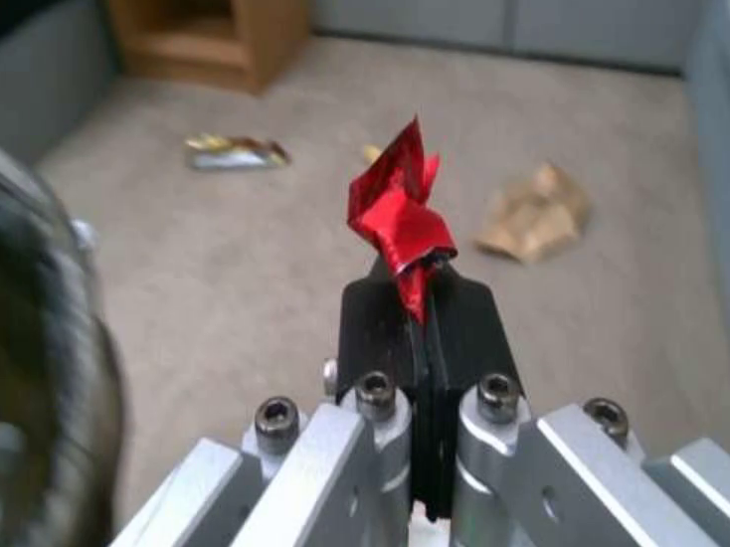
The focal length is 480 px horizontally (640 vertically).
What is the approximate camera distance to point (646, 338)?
2.208 ft

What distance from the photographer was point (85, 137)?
1112mm

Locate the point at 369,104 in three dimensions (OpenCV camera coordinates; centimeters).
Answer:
(1.1, -29.5, 112.8)

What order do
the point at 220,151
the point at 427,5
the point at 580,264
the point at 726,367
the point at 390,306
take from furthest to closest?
1. the point at 427,5
2. the point at 220,151
3. the point at 580,264
4. the point at 726,367
5. the point at 390,306

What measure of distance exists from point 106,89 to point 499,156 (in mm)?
998

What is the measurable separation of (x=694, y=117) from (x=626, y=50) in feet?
0.72

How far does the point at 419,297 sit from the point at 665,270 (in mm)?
783

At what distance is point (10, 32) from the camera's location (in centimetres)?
99.2

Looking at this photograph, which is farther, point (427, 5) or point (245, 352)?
point (427, 5)

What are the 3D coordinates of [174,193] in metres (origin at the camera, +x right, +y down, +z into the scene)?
(-0.380, -0.120, 0.964)

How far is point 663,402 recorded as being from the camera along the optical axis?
24.01 inches

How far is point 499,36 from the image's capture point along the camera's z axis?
4.006 feet

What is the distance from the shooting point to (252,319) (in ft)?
2.46

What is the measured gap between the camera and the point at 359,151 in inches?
39.93

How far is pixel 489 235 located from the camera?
31.74 inches

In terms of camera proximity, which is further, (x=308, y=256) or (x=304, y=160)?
(x=304, y=160)

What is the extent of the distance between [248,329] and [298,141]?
420 millimetres
